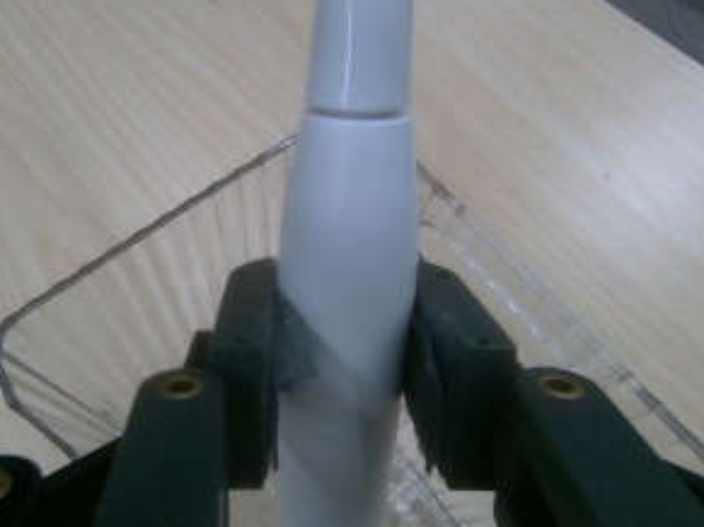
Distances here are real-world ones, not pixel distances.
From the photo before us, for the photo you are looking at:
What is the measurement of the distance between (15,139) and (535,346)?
0.257 metres

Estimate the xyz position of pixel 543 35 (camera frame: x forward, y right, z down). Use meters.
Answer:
(0.324, 0.111, -0.135)

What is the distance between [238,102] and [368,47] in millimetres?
206

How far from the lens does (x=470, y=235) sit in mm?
246

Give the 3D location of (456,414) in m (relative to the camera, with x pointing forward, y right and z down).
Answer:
(0.078, 0.015, 0.022)

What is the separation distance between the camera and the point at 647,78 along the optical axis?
316 millimetres

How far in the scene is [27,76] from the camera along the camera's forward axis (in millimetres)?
258

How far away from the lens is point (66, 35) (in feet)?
0.906

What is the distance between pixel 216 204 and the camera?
0.110 metres

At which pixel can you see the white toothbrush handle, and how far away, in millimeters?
[347, 218], 82 millimeters

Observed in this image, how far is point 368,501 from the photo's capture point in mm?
104

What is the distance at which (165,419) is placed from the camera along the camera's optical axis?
0.061 m

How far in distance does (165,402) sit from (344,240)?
3.6 cm

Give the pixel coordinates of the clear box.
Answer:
(127, 276)

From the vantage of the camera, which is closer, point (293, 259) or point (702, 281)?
point (293, 259)

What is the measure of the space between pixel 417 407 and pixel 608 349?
170 millimetres

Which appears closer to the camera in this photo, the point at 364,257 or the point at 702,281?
the point at 364,257

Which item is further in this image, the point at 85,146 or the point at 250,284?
the point at 85,146

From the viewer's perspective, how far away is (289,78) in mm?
281
